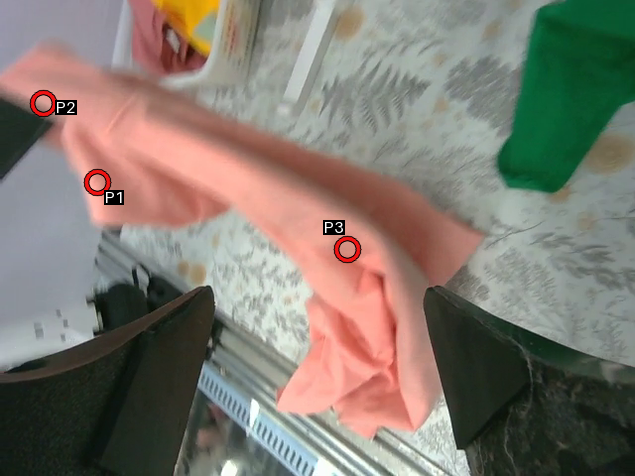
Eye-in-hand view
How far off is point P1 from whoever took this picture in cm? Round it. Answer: Approx. 23 centimetres
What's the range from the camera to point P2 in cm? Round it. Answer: Approx. 20 centimetres
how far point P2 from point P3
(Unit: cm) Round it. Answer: Approx. 20 centimetres
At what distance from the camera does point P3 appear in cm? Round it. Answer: Approx. 29 centimetres
